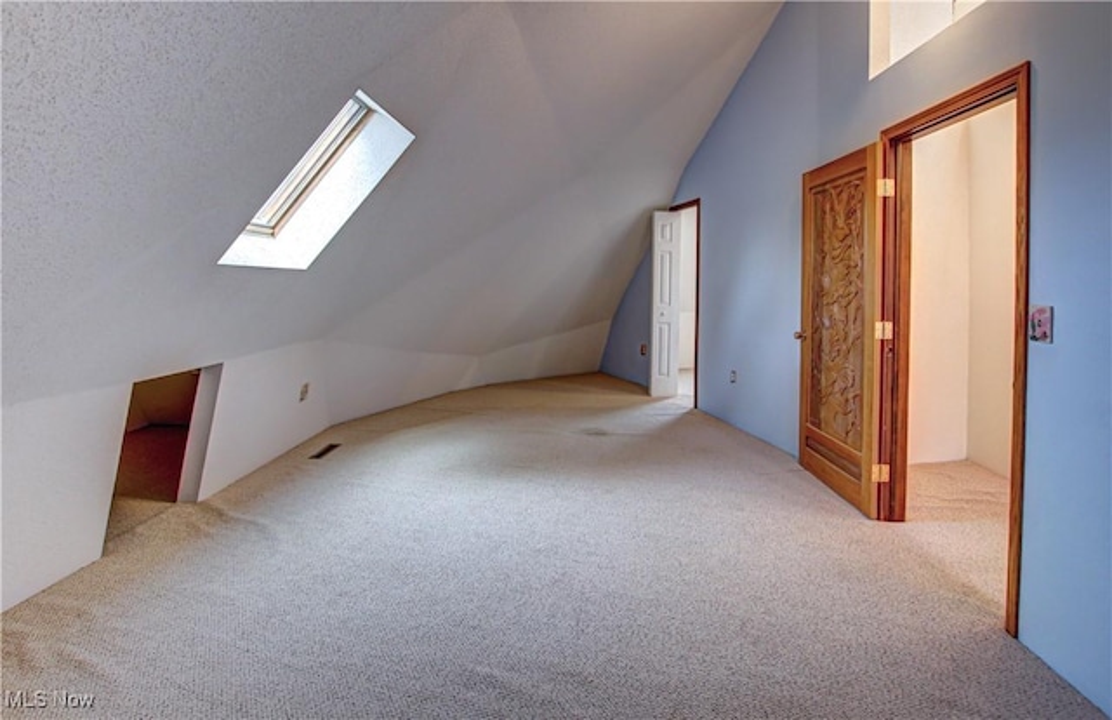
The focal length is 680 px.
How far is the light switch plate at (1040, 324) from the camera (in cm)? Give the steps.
Edges: (1041, 305), (1040, 343)
Actual size ≈ 12.0 cm
Apparent size = sqrt((1041 - 1040)^2 + (343 - 305)^2) = 38 px
Depth = focal length * actual size / apparent size = 680 * 12.0 / 38 = 214.7 cm
